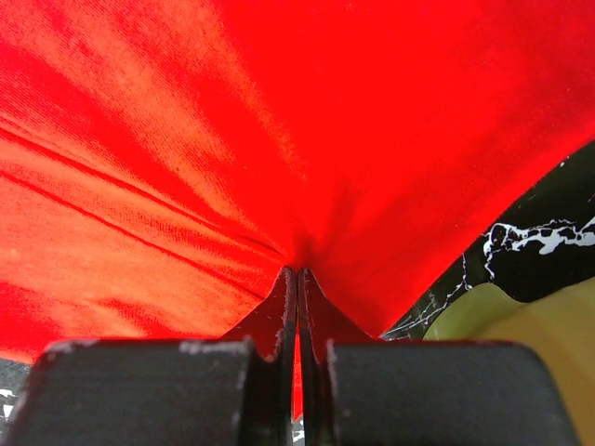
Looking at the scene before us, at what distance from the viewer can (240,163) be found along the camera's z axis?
0.123 meters

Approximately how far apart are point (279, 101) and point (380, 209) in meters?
0.053

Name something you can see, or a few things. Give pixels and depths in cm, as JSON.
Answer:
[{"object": "red cloth", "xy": [279, 122], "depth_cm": 11.8}]

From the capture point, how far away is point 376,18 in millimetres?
107

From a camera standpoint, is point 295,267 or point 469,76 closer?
point 469,76

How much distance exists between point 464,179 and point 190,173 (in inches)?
3.83

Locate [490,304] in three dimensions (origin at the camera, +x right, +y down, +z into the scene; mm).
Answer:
(81, 33, 155)

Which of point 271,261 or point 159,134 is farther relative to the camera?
point 271,261

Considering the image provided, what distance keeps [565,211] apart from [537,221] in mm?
12

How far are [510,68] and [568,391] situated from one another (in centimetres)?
10.2

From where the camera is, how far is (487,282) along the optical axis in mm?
165

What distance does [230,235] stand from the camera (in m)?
0.137

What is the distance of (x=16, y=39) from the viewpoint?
102 millimetres

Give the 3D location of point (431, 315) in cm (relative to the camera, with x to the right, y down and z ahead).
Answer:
(6.3, 4.3, 17.4)

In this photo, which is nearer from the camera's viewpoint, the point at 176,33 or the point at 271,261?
the point at 176,33

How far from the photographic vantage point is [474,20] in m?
0.108

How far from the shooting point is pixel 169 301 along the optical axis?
0.499ft

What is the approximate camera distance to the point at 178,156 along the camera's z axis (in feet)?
0.392
